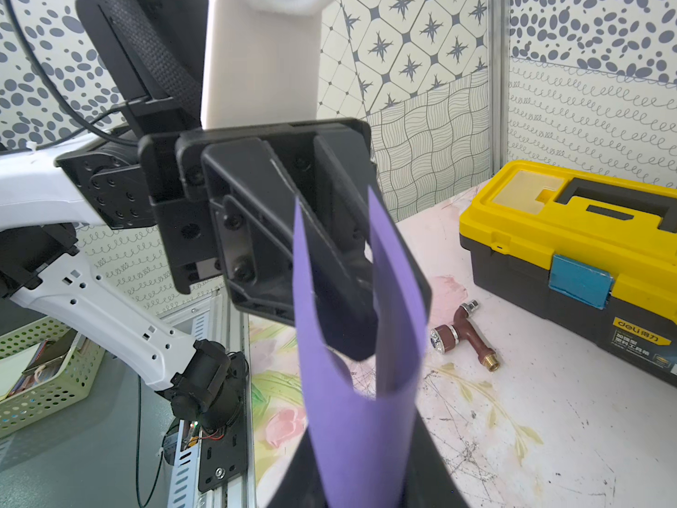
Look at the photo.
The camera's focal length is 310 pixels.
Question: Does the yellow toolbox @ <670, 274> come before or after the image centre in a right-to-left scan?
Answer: Before.

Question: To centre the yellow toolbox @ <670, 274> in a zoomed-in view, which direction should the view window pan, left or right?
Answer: Right.

